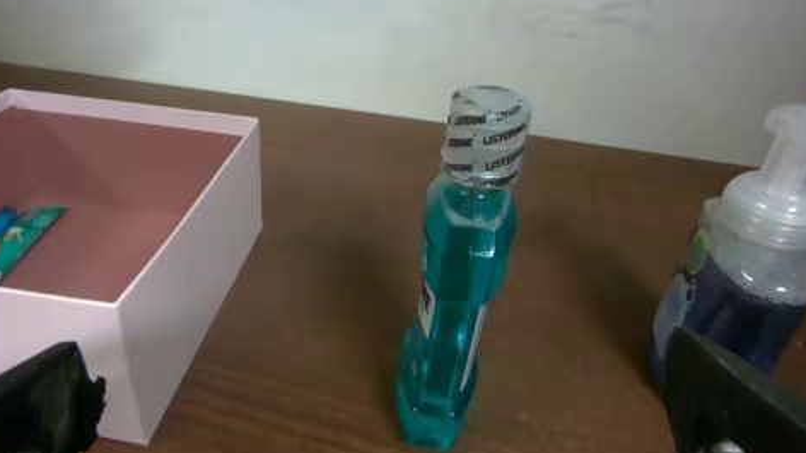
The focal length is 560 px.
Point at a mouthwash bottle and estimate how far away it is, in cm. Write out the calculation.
Pixel: (470, 223)
Edges: (421, 261), (504, 274)
Size in the image = √((504 - 421)² + (274 - 261)²) = 84 px
Actual size ≈ 3.3 cm
Distance = focal length × actual size / size in the image = 560 × 3.3 / 84 = 22.0 cm
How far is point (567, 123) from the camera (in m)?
0.601
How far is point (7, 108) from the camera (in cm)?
38.5
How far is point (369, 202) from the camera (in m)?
0.476
